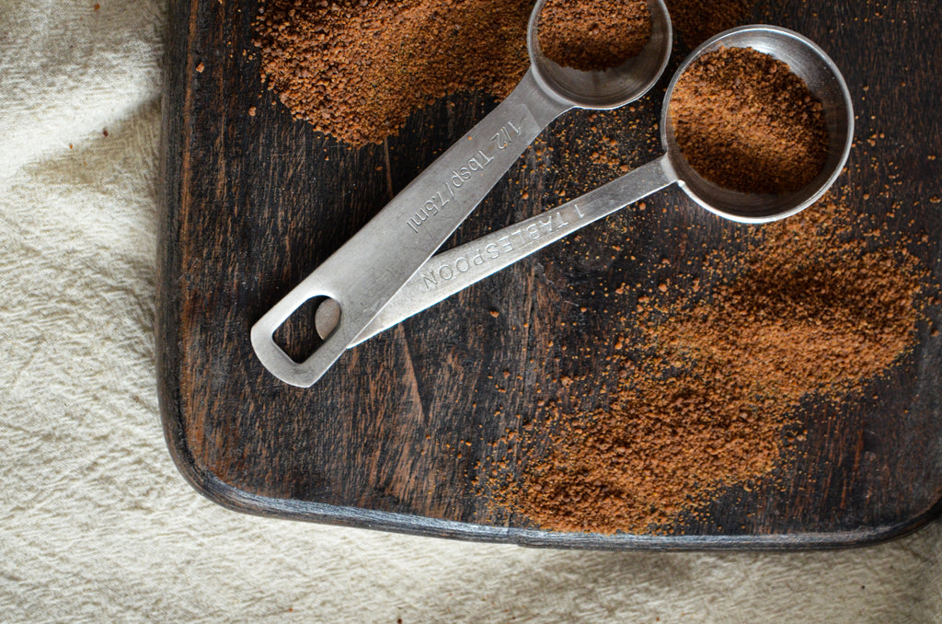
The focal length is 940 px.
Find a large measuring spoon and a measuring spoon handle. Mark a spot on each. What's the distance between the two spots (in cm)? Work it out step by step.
Large measuring spoon: at (639, 188), depth ≈ 21.4 cm
Measuring spoon handle: at (513, 243), depth ≈ 21.7 cm
Difference in the image plane ≈ 3.1 cm
Depth difference = 21.7 - 21.4 = 0.3 cm
Distance = sqrt(difference in the image plane^2 + depth difference^2) = sqrt(3.1^2 + 0.3^2) = 3.1 cm
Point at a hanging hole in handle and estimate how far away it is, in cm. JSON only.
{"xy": [307, 328], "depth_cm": 21.6}
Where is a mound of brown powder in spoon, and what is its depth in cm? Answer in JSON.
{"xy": [749, 121], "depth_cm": 21.4}
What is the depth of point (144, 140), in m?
0.236
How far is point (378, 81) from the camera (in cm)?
21.7
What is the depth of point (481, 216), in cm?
21.9
